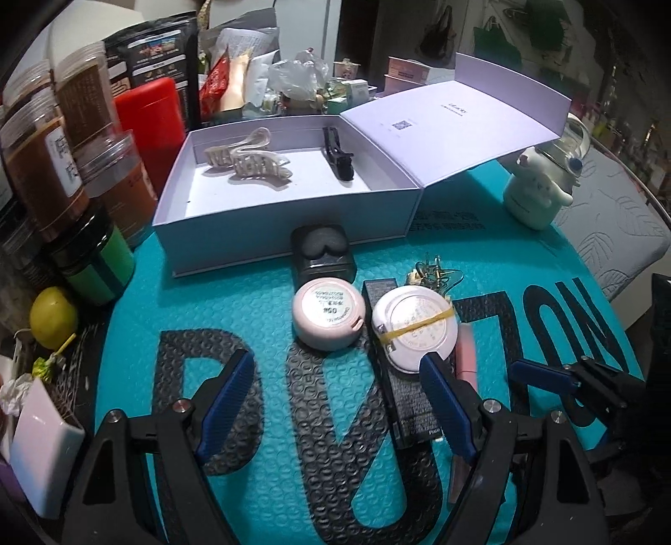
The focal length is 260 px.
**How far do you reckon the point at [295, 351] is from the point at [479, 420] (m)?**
0.127

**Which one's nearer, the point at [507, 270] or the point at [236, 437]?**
point at [236, 437]

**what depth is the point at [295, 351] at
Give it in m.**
0.168

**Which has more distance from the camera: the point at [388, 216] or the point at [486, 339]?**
point at [388, 216]

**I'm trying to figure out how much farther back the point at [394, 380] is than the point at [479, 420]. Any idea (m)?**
0.077

